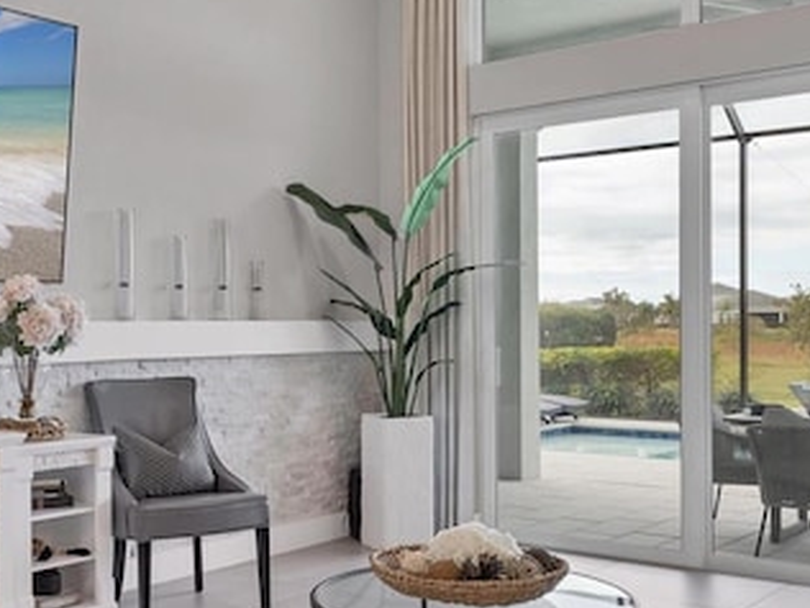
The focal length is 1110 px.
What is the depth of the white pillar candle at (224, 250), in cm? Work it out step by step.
Opposite edges: (222, 218), (223, 290)
Physical size ≈ 37.1 cm
Size in pixels = √((223 − 222)² + (290 − 218)²) = 72 px
Distance = focal length × physical size / size in pixels = 1110 × 37.1 / 72 = 572.0 cm
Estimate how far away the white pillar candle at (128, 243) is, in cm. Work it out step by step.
Opposite edges: (127, 209), (126, 288)
Physical size ≈ 36.7 cm
Size in pixels = √((127 − 126)² + (288 − 209)²) = 79 px
Distance = focal length × physical size / size in pixels = 1110 × 36.7 / 79 = 515.7 cm
